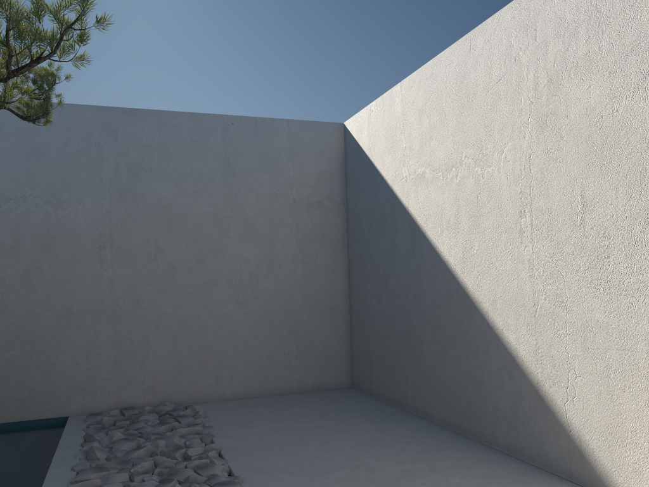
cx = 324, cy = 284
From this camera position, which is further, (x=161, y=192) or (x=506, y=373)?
(x=161, y=192)

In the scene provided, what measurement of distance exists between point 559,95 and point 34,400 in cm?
465

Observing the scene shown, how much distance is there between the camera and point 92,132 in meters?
5.01

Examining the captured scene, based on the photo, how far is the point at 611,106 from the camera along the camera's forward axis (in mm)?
2703

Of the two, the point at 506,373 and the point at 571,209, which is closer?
the point at 571,209

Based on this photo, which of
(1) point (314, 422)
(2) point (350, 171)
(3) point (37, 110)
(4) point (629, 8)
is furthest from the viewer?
(2) point (350, 171)

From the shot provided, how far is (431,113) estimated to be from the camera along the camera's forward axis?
4223 millimetres

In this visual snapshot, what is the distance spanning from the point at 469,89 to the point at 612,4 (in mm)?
1158

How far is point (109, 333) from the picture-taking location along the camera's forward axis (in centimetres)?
505

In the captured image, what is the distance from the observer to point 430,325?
4.35 meters

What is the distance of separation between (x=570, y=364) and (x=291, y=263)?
3.18 metres

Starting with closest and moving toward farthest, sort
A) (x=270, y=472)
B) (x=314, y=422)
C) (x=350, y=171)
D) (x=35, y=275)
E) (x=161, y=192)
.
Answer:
(x=270, y=472) → (x=314, y=422) → (x=35, y=275) → (x=161, y=192) → (x=350, y=171)

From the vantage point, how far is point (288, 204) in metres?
5.64

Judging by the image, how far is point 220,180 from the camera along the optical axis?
5399 millimetres

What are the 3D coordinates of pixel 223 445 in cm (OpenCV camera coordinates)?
(-70, 112, 390)

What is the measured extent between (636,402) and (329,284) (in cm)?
350

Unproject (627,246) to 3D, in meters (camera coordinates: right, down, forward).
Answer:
(1.43, -0.18, 2.65)

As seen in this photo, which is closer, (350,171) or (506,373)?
(506,373)

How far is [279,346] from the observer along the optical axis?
560 centimetres

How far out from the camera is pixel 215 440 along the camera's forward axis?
13.2ft

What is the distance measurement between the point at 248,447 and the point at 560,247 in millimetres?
2370

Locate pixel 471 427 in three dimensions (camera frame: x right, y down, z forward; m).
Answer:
(1.02, 0.99, 3.88)

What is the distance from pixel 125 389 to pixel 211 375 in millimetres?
782
